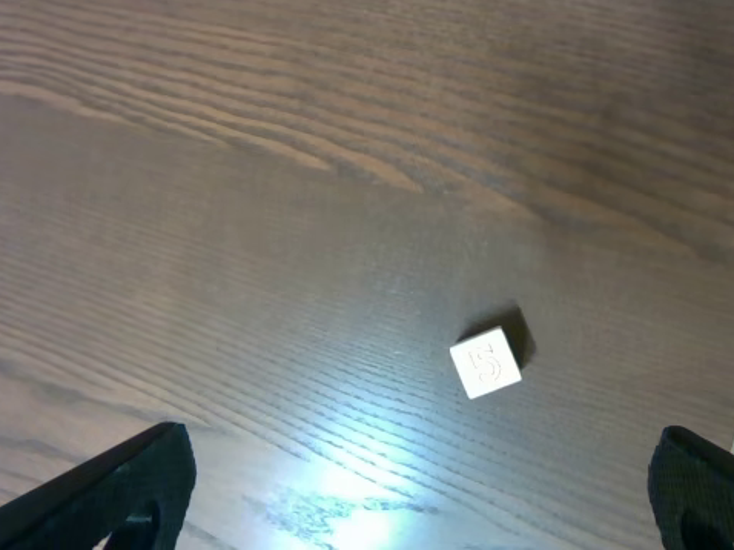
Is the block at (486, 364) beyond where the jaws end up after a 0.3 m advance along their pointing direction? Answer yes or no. No
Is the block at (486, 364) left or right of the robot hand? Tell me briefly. Going by the photo, right.
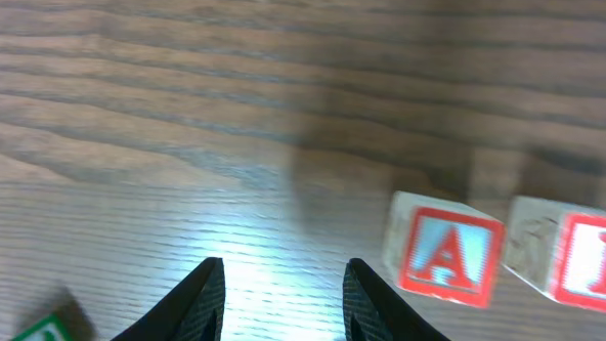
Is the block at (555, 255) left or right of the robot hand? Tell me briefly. Going by the photo, right.
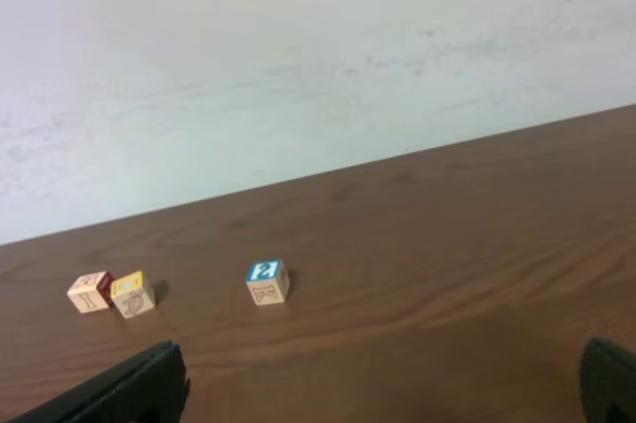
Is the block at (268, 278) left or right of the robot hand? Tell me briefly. Going by the photo, left.
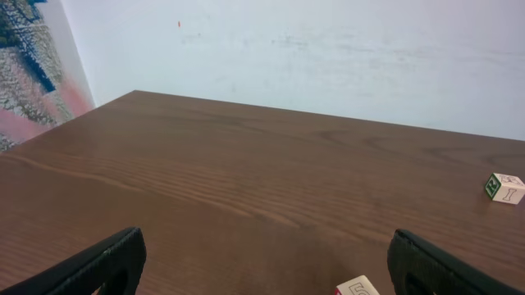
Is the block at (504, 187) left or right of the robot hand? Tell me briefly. Going by the photo, right.
